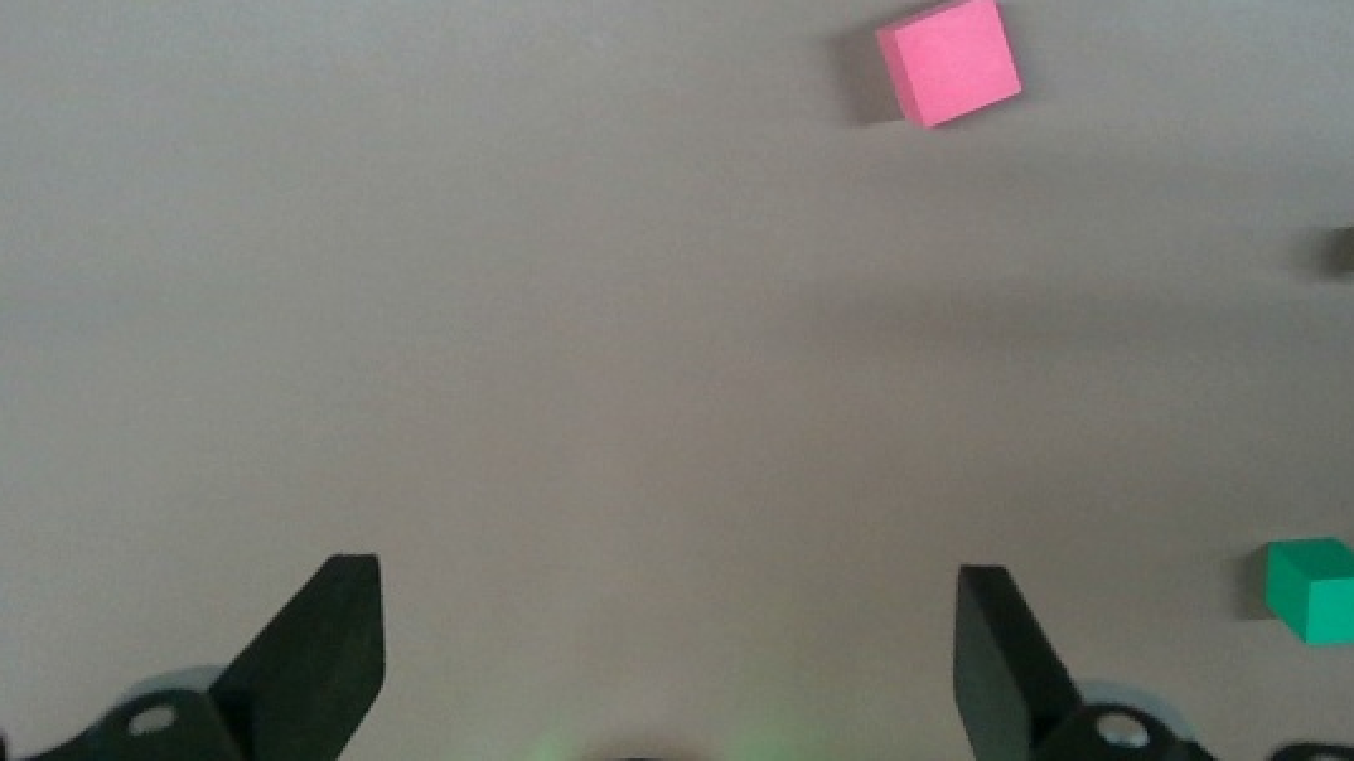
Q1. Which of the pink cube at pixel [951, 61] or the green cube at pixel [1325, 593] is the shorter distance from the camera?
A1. The pink cube

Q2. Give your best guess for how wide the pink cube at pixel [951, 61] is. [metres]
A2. 0.065 metres

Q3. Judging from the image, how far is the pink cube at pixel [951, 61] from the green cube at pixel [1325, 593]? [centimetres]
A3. 44.2 centimetres

